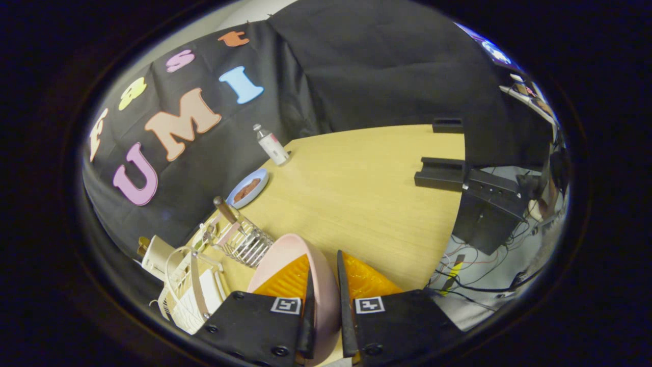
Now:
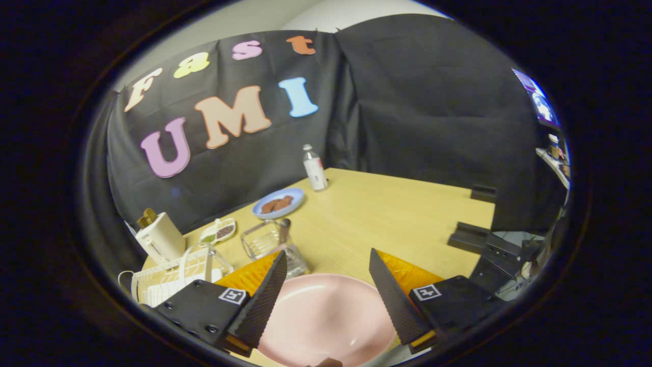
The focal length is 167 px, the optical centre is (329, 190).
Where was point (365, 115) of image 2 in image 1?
[314, 83]
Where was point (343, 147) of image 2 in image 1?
[299, 117]
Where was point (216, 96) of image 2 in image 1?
[161, 111]
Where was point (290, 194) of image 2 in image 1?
[257, 176]
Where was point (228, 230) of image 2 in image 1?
[211, 230]
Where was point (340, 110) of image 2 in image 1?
[287, 85]
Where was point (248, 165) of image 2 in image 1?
[213, 162]
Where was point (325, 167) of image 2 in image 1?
[284, 141]
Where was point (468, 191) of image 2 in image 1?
[430, 126]
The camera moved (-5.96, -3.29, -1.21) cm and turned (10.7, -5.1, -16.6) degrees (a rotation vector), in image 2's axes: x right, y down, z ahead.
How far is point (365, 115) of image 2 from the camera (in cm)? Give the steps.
Same point in image 1: (314, 83)
Lens distortion: too large to triangulate
Estimated depth: about 104.7 cm
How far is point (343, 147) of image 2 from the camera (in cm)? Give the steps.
Same point in image 1: (299, 117)
Lens distortion: too large to triangulate
Estimated depth: about 104.2 cm
